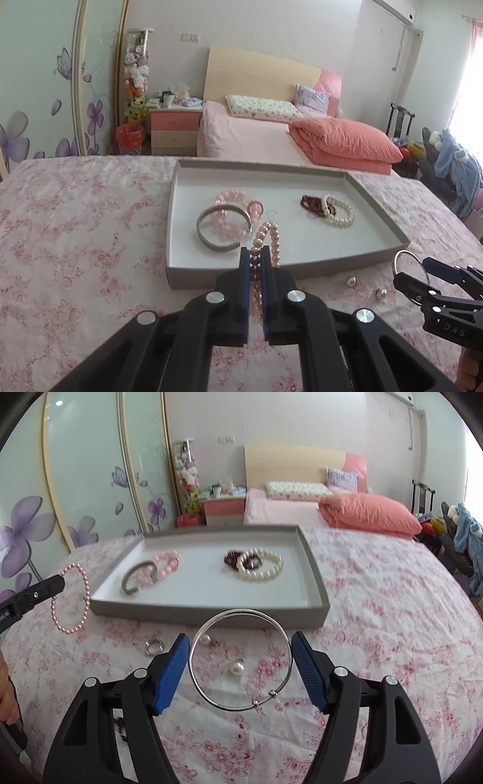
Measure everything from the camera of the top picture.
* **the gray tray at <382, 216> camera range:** 31.7 cm
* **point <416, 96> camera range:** 204.5 cm
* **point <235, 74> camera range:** 190.7 cm
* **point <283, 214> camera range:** 32.0 cm
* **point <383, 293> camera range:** 20.7 cm
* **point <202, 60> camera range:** 182.8 cm
